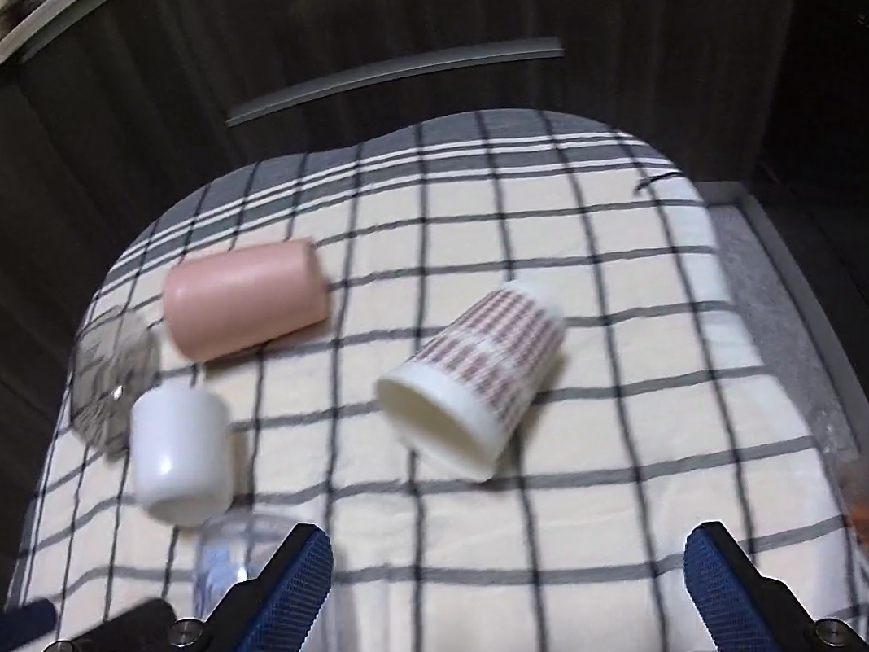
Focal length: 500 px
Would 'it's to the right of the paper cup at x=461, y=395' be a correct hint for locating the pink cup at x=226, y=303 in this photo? No.
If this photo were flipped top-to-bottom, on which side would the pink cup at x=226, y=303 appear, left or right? Left.
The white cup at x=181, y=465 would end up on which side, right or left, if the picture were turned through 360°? Left.
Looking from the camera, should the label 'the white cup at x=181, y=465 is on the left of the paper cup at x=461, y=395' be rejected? No.
